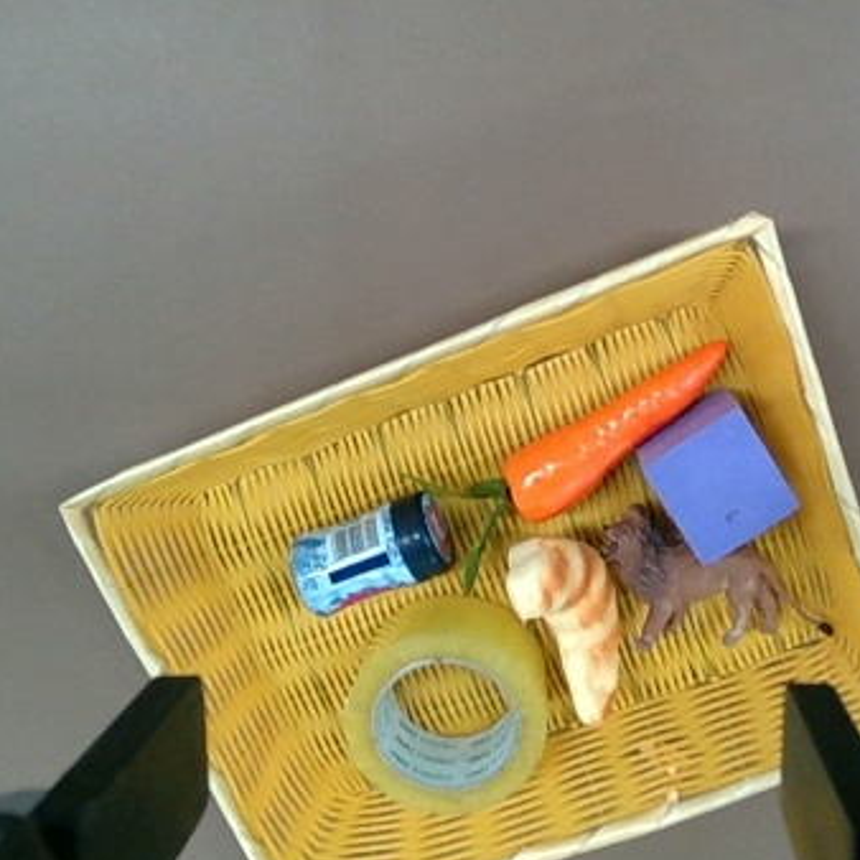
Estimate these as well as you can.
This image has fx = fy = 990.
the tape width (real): 4.3 in
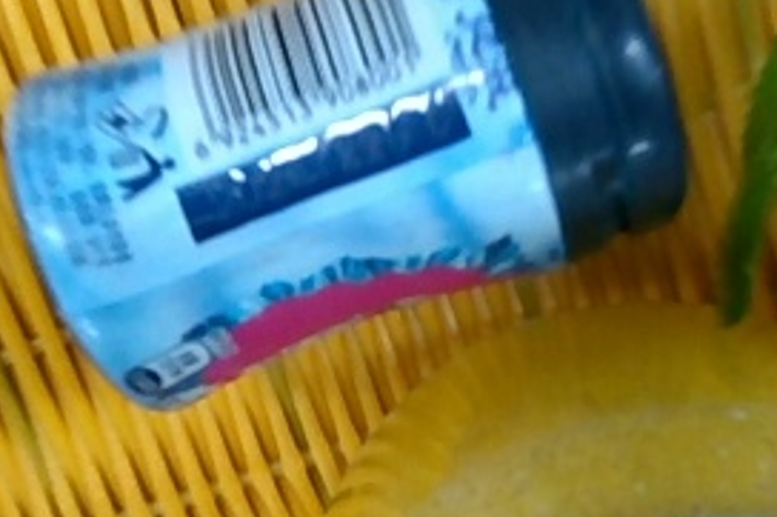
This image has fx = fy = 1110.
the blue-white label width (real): 1.6 in
